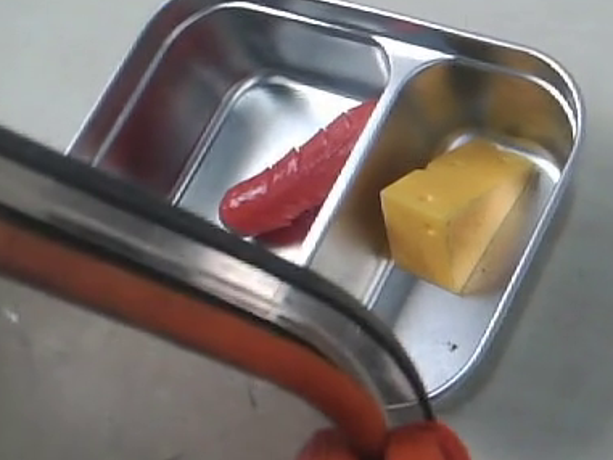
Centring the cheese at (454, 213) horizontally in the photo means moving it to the left.
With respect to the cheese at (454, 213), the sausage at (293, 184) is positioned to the left in the frame.
